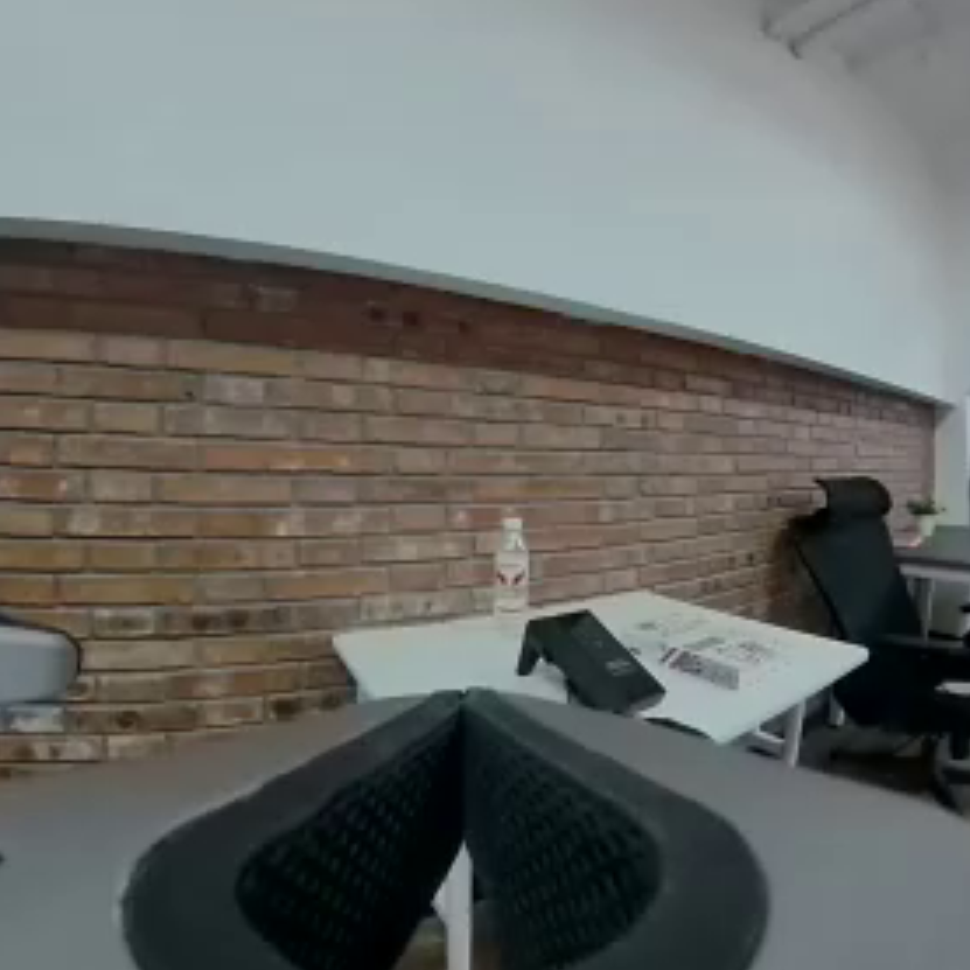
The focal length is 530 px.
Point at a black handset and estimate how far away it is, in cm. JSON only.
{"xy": [579, 646], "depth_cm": 73.1}
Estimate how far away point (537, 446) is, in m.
1.205
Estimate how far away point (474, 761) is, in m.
0.099
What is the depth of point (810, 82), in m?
1.759
